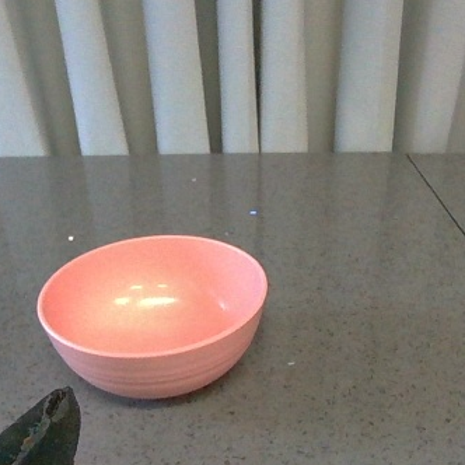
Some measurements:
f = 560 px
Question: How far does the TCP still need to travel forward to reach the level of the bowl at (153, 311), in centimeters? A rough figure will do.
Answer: 25 cm

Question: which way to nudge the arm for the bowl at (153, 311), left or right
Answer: left

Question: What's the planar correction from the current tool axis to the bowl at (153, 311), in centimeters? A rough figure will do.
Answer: left by 7 cm, then down by 15 cm

